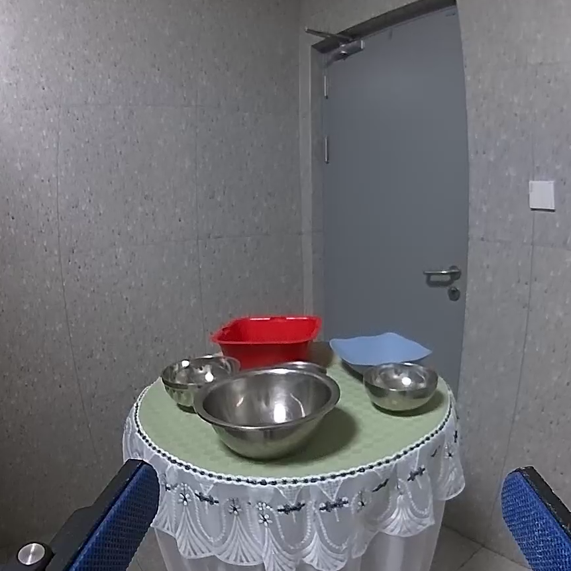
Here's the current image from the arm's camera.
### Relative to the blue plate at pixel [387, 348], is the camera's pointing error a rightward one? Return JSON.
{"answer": "no"}

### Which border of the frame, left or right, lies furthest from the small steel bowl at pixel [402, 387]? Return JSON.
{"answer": "left"}

